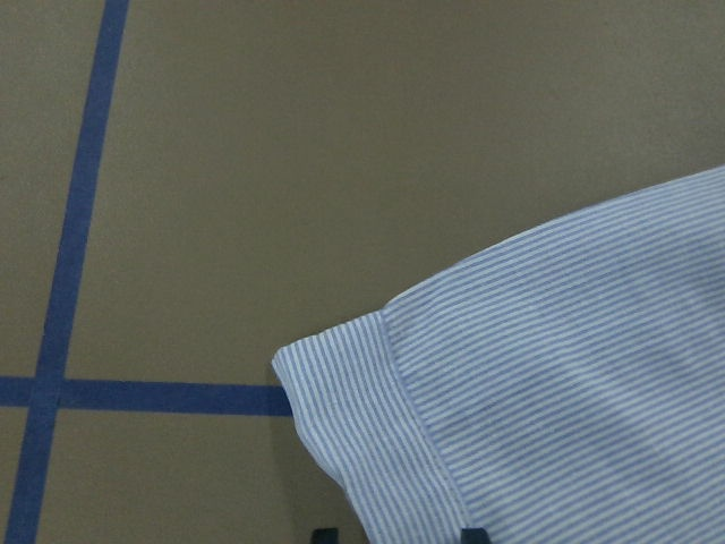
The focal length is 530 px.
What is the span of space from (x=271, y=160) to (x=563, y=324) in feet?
0.401

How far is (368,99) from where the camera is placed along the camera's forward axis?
0.686 feet

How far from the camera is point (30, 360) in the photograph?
0.181 metres

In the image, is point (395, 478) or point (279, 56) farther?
point (279, 56)

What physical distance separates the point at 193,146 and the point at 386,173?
7.5 centimetres

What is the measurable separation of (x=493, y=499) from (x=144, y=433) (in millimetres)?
115

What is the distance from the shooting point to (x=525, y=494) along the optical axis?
16.1 centimetres

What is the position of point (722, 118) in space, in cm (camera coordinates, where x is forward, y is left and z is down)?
(20.8, -14.2, -6.2)

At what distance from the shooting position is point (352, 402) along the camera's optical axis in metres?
0.171

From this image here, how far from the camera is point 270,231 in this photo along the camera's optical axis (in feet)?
0.637

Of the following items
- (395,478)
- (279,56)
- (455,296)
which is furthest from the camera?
(279,56)

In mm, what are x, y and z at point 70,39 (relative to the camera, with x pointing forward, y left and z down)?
(215, 120, -97)

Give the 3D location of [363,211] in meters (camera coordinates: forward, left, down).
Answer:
(0.197, 0.000, -0.024)

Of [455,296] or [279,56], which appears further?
[279,56]

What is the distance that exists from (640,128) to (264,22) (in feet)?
0.517

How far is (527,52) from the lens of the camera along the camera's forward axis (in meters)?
0.215

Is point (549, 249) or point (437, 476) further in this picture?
point (549, 249)

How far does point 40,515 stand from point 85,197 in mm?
110

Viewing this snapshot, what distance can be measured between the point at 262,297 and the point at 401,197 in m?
0.063

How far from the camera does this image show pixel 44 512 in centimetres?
16.9

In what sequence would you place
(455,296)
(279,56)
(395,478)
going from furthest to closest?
(279,56) → (455,296) → (395,478)

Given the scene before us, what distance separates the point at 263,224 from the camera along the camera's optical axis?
0.640ft

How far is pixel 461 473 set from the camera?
0.164m
